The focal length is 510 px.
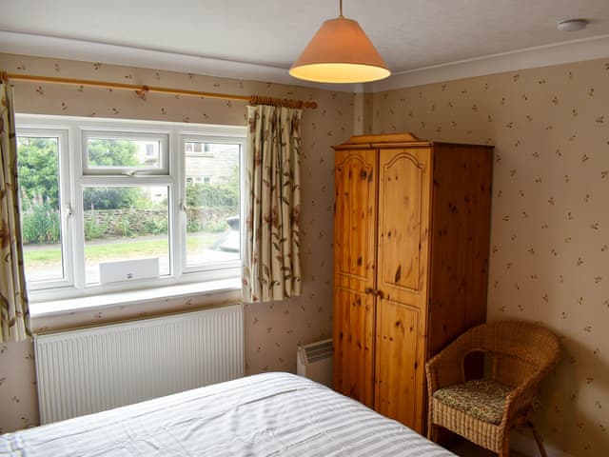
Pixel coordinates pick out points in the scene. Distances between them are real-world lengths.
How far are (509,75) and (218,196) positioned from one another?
2143 mm

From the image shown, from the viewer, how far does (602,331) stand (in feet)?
9.46

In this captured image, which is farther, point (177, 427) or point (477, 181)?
point (477, 181)

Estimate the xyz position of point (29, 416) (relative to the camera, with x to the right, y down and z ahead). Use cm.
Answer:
(-160, 109, 298)

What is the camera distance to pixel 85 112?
309 centimetres

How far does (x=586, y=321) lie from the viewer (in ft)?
9.68

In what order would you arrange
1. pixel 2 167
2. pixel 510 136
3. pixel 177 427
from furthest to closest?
pixel 510 136, pixel 2 167, pixel 177 427

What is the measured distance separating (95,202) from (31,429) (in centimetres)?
154

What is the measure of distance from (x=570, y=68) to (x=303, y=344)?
2.65m

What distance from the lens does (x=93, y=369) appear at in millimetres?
3121

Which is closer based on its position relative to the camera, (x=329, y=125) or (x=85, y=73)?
(x=85, y=73)

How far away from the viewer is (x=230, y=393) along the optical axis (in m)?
2.49

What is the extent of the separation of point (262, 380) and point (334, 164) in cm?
188

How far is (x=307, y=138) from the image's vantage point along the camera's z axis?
3932 mm

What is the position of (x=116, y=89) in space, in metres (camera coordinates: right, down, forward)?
(-1.16, -0.85, 3.16)

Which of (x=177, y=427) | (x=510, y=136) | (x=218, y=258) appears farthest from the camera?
(x=218, y=258)

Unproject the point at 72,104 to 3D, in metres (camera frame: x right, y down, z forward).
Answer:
(-1.38, -0.74, 3.04)

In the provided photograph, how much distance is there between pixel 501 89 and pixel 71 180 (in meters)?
2.78

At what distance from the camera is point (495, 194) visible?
11.1 ft

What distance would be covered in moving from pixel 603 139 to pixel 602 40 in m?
0.53

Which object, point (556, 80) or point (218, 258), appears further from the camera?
point (218, 258)

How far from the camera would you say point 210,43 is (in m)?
2.98

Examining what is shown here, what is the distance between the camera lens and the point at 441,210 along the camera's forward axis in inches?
122
